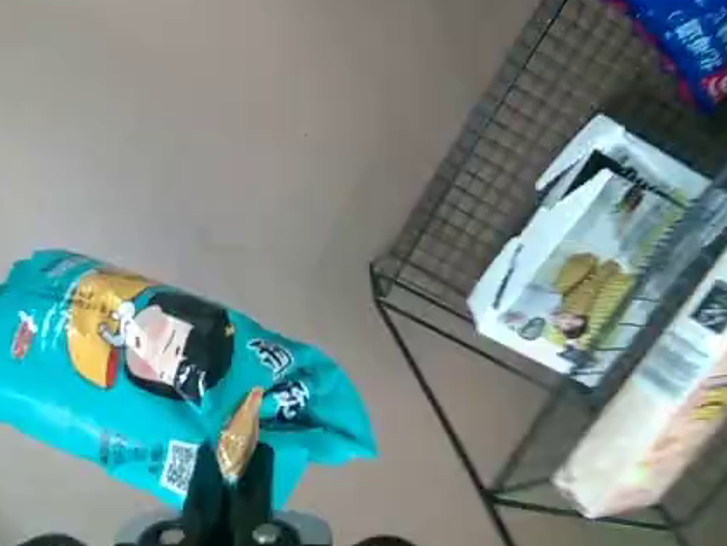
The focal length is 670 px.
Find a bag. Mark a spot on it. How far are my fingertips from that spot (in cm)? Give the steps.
Where the fingertips would meet: at (238, 477), depth: about 15.6 cm
Bag: at (113, 365), depth: about 15.1 cm
Forward = object depth - fingertip depth = 15.1 - 15.6 = -0.5 cm
Right of the fingertips: about -2.8 cm
Down from the fingertips: about -2.7 cm
Distance = sqrt(forward^2 + right^2 + down^2) = sqrt((-0.5)^2 + (-2.8)^2 + (-2.7)^2) = 3.9 cm
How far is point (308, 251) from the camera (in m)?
0.498
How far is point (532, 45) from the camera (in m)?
0.437
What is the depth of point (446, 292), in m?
0.493
